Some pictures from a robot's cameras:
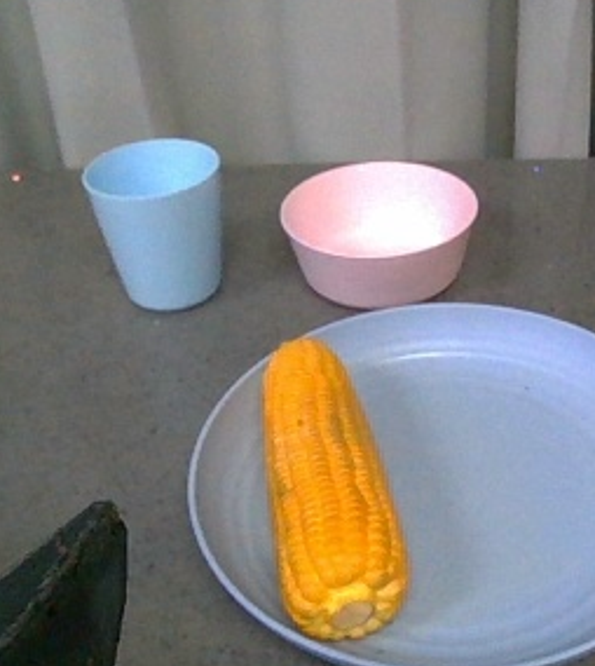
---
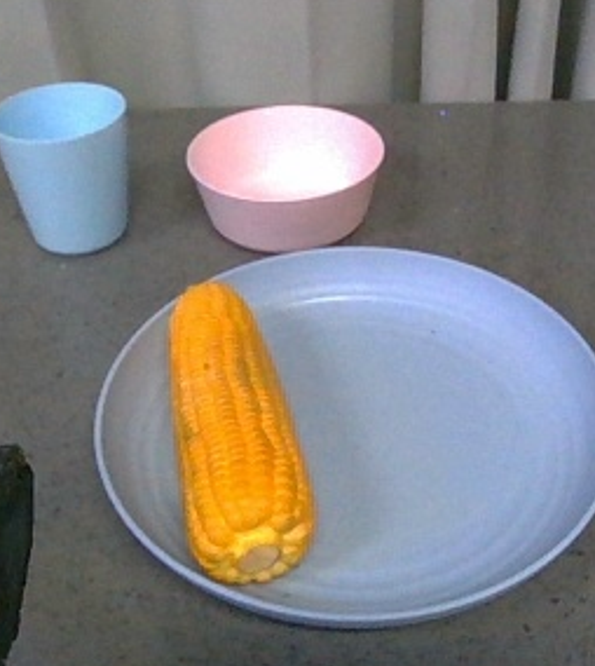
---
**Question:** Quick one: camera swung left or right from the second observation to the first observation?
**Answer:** left

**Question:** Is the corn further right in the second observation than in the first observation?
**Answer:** no

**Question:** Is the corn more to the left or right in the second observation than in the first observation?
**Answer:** left

